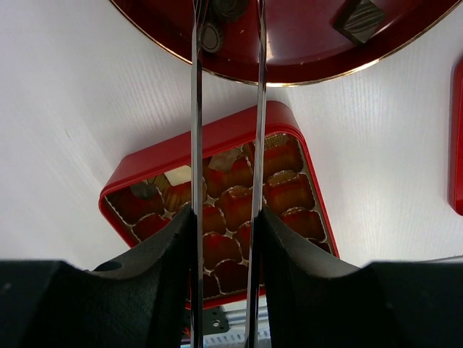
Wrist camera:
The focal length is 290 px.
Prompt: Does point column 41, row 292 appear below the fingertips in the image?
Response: yes

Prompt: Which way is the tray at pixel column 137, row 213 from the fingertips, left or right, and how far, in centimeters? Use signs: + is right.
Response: -8.7

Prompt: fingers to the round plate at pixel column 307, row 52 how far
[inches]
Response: 6.0

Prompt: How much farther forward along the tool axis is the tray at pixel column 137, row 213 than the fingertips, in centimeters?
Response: 6.7

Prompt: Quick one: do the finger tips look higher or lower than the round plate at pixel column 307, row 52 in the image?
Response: lower

